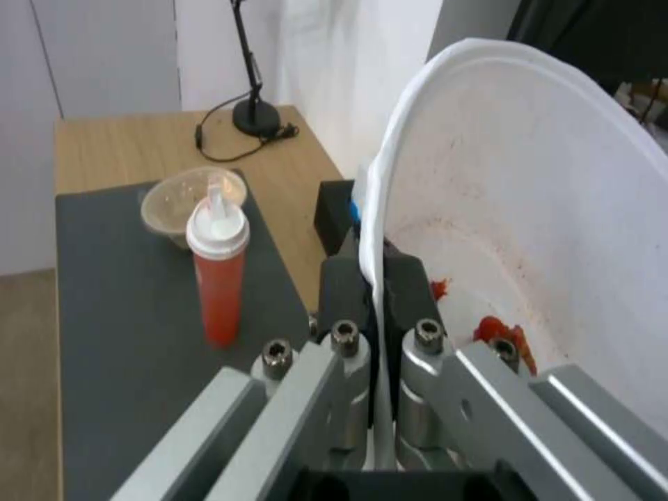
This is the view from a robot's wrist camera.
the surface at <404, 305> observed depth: 10.0 cm
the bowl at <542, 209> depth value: 20.1 cm
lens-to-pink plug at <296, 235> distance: Not visible
